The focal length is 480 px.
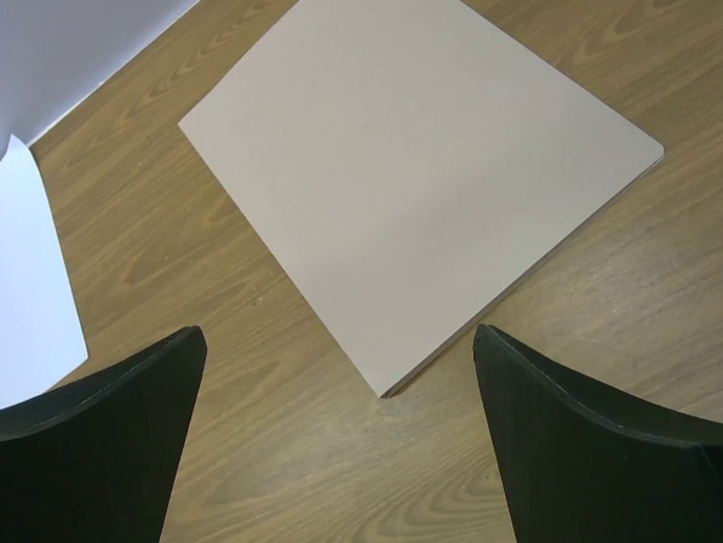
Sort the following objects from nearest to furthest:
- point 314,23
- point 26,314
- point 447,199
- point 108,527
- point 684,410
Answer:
1. point 108,527
2. point 684,410
3. point 447,199
4. point 314,23
5. point 26,314

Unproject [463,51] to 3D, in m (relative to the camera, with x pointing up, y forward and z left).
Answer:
(0.164, 0.356, -0.076)

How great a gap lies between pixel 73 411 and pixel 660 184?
12.50 inches

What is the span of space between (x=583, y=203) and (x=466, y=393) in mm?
141

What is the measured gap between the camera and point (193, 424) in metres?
0.380

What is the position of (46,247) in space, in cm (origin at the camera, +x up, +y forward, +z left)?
(2.5, 49.9, 33.6)

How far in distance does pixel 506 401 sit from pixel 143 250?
406mm

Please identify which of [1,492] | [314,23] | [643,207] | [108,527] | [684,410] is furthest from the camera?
[314,23]

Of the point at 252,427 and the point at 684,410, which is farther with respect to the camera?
the point at 252,427

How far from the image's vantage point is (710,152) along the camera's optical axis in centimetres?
28.0

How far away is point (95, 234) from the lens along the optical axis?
0.474 m

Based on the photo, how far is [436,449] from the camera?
0.304 m

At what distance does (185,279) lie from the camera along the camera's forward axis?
0.414 m

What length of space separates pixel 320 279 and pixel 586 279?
0.183 meters

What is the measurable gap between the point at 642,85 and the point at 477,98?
104 millimetres

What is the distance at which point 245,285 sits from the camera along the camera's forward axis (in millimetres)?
388

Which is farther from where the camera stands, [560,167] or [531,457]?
[560,167]

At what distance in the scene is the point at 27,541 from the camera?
0.232ft

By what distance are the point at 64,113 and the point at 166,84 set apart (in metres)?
0.154

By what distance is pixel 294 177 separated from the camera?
1.283 ft

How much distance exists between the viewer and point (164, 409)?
0.118 metres

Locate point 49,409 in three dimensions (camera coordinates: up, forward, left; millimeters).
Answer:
(-25, 84, 57)
